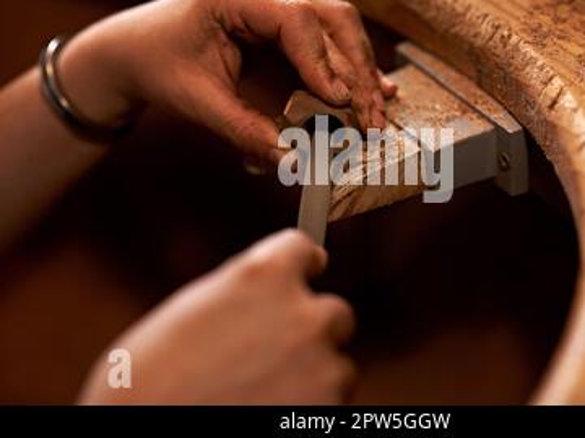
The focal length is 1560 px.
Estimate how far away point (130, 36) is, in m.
0.80
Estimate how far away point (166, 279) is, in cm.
101.1
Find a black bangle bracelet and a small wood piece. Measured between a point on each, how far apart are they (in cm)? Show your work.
Black bangle bracelet: pixel (67, 106), depth ≈ 83.9 cm
Small wood piece: pixel (407, 146), depth ≈ 74.3 cm
Gap across the image ≈ 18.1 cm
Depth gap = 83.9 − 74.3 = 9.6 cm
Total distance = √(gap across the image² + depth gap²) = √(18.1² + 9.6²) = 20.5 cm
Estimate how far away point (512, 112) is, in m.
0.77
